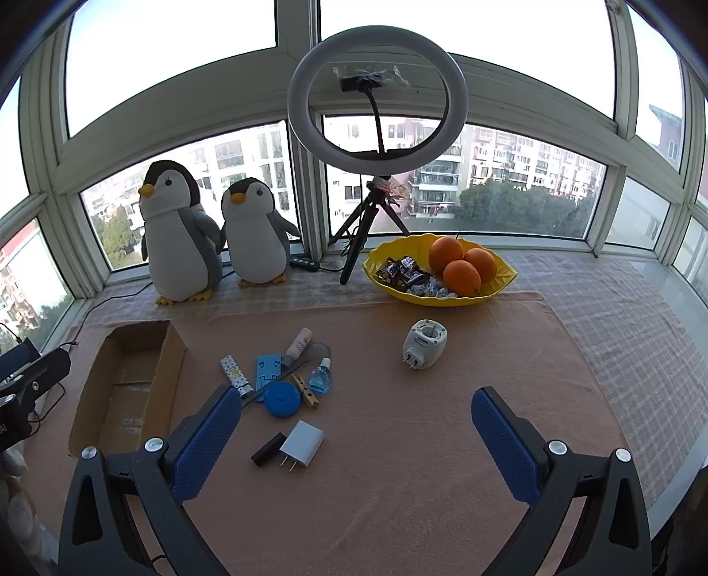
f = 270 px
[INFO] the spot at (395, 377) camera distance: 38.0 centimetres
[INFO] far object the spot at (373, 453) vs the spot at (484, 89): the spot at (484, 89)
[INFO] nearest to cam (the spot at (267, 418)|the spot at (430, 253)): the spot at (267, 418)
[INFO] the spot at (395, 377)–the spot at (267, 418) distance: 18.7 centimetres
